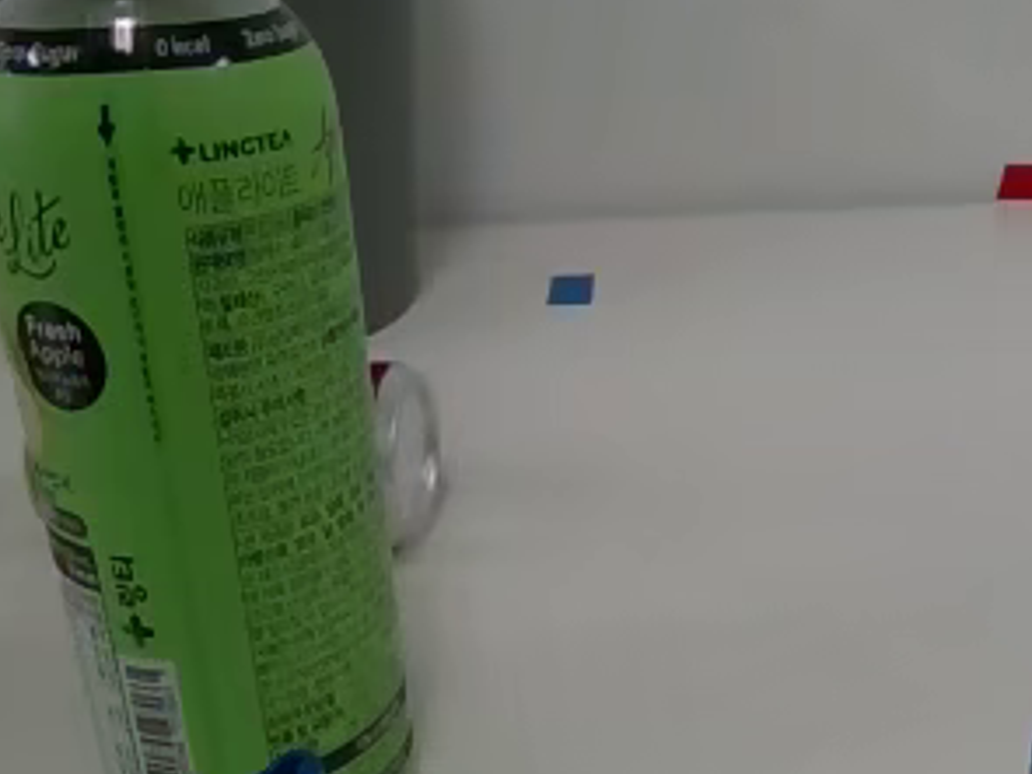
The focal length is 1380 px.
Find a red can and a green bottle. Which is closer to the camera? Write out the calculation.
Red can: pixel (407, 450), depth ≈ 38.6 cm
Green bottle: pixel (176, 341), depth ≈ 22.5 cm
Comparison: 22.5 < 38.6
Closer: green bottle
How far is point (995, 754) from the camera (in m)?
0.310
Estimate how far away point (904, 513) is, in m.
0.412
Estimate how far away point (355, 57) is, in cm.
50.5
